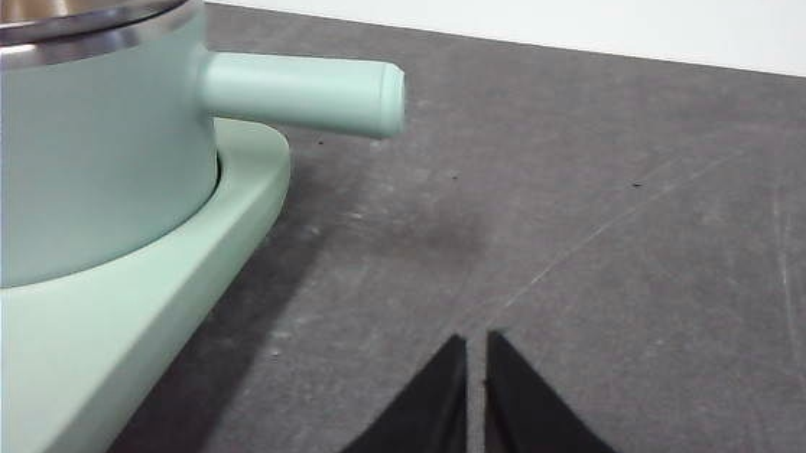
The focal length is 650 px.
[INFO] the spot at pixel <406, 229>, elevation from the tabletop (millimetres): 0
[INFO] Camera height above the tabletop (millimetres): 220
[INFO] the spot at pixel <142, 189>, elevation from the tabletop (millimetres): 82
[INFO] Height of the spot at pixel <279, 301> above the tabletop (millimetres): 0
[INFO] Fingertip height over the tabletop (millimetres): 131
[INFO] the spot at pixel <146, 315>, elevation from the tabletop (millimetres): 57
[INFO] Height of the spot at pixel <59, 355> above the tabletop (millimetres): 58
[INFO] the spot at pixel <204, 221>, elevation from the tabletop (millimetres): 58
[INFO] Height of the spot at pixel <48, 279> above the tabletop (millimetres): 58
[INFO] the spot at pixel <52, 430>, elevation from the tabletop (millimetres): 57
